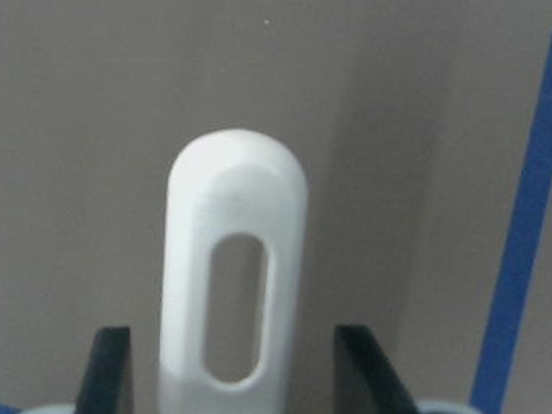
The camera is 21.0 cm above the tabletop.
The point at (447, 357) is 0.0 cm above the tabletop.
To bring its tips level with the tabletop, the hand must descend 4.6 cm.
